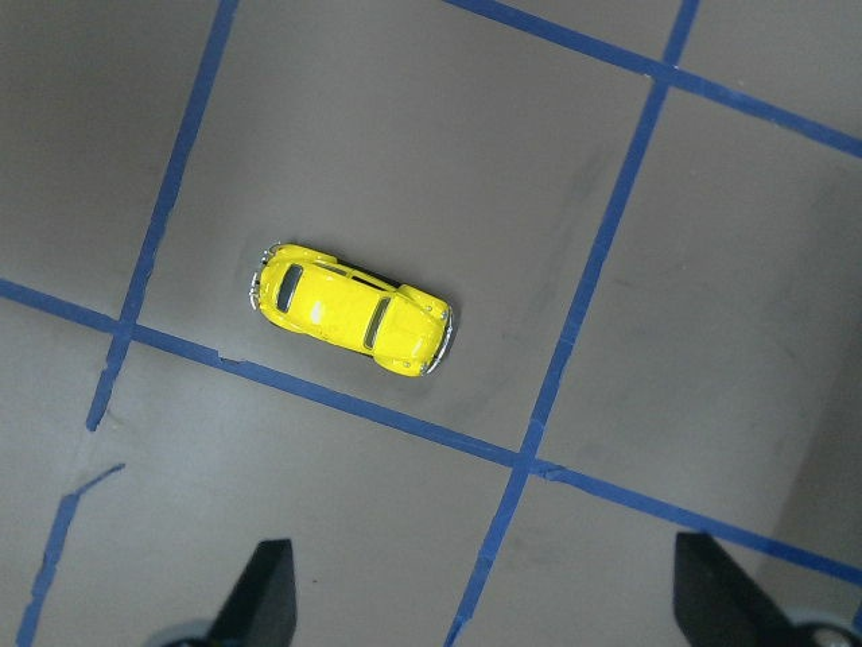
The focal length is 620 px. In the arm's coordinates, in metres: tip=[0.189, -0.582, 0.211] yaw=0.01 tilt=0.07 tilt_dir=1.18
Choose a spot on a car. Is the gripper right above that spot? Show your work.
Car: at (315, 295)
Spot straight below the gripper: (446, 410)
Gap right in the image: about -0.069 m
Gap up in the image: about 0.070 m
Image right, in the arm's axes = (cos(yaw), sin(yaw)) = (cos(0.01), sin(0.01)) = (1.000, 0.010)
Image up, in the arm's axes = (-sin(yaw), cos(yaw)) = (-0.010, 1.000)
Move = gap right * image right + gap up * image up = -0.069 * (1.000, 0.010) + 0.070 * (-0.010, 1.000) = (-0.070, 0.069) m
Goal = tip + move = (0.189, -0.582) + (-0.070, 0.069) = (0.119, -0.513) m
Distance to move = sqrt((-0.070)^2 + 0.069^2) = 0.098 m
Lined up (within 0.02 m)? 0.098 >= 0.02, so no
